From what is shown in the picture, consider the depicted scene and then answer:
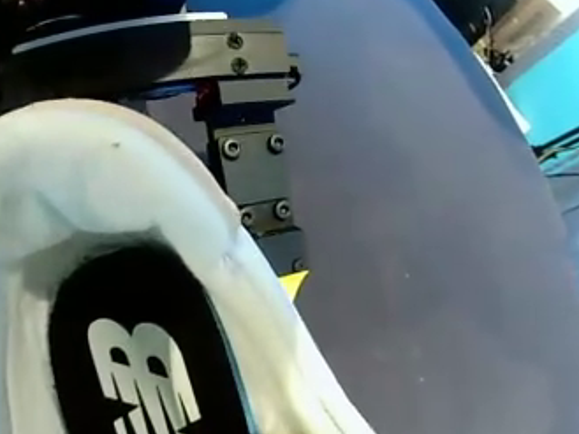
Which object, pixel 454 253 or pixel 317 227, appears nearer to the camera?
pixel 317 227

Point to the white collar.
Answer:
[21, 260]

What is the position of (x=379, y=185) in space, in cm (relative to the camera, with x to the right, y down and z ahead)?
(5.3, -2.0, 21.7)

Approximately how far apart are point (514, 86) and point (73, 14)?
100.76 inches

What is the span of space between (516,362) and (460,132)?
178mm

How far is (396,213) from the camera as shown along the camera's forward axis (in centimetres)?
21.4

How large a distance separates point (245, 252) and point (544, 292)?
0.972 ft

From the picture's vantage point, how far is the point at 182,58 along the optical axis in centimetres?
8.6

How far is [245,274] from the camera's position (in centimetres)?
7.1

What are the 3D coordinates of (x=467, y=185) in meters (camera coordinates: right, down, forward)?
(0.131, -0.029, 0.254)

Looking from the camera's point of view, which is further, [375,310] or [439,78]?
[439,78]

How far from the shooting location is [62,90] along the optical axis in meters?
0.08

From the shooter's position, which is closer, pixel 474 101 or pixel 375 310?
pixel 375 310

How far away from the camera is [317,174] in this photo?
202 mm

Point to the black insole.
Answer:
[134,382]

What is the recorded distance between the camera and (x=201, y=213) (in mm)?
60

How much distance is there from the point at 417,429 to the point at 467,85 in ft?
1.00

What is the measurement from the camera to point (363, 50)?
0.27 m

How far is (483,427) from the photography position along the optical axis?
18.5cm
